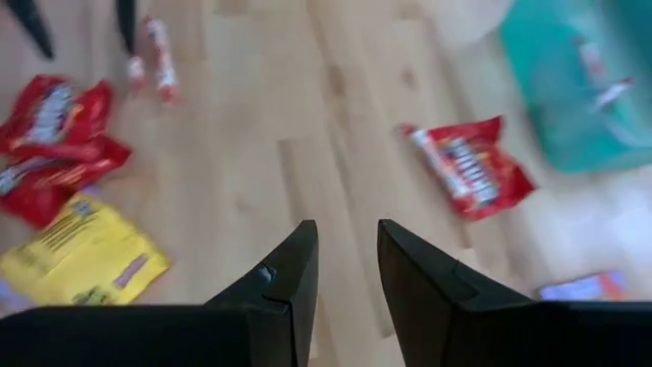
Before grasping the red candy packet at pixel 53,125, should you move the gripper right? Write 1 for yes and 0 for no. 0
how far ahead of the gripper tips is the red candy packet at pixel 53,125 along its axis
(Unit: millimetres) approx. 118 millimetres
